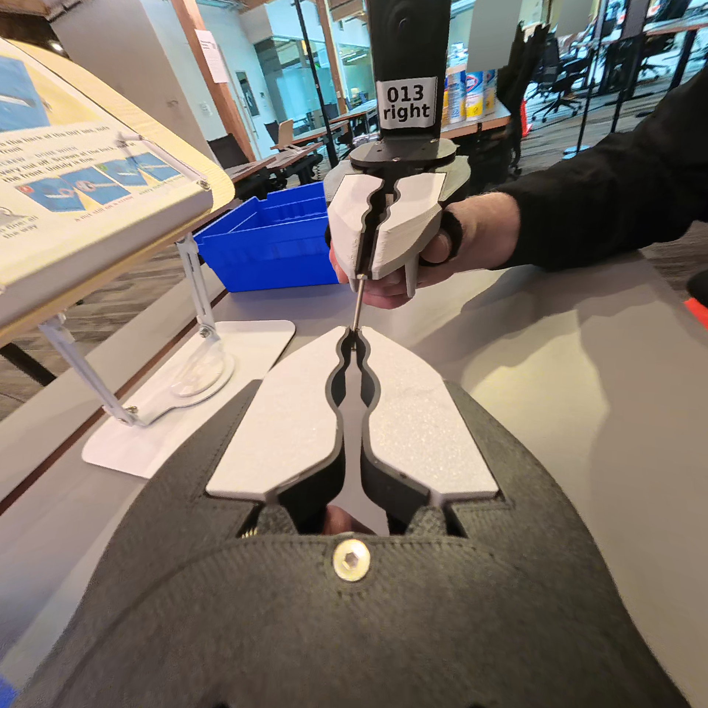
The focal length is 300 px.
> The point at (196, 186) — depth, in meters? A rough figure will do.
0.28 metres
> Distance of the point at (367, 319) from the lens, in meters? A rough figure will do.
0.37 metres
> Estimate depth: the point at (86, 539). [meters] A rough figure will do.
0.23 metres
